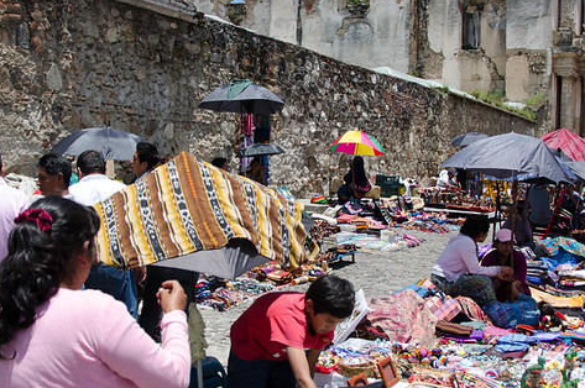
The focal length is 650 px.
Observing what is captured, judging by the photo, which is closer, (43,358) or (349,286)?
(43,358)

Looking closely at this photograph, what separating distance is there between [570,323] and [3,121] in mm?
6258

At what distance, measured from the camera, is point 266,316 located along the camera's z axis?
138 inches

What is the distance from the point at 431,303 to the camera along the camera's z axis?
20.3 feet

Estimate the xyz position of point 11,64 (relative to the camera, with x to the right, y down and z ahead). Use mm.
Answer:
(-3014, -1391, 7092)

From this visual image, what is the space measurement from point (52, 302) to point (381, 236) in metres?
10.3

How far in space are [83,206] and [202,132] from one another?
797cm

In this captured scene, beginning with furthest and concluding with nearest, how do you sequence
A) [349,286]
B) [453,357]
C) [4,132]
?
[4,132], [453,357], [349,286]

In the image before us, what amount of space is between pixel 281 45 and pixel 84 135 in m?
5.72

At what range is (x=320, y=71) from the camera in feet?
44.9

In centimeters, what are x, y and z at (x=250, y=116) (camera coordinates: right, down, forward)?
(-70, -129, 1088)

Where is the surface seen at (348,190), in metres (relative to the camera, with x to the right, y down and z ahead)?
(1.16, -0.07, 13.53)

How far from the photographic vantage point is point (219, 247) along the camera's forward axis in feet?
10.7

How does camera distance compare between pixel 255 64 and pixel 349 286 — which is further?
pixel 255 64

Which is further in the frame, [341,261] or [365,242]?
[365,242]

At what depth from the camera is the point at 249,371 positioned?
3.56m

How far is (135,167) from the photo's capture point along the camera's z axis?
5.59 meters

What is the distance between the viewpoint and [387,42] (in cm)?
2921

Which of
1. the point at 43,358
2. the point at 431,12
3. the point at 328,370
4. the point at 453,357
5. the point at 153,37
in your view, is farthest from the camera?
the point at 431,12

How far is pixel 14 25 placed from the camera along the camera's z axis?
23.4 feet

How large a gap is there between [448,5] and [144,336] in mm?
29447

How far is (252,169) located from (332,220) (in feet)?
7.14

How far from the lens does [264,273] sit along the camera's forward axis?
838cm
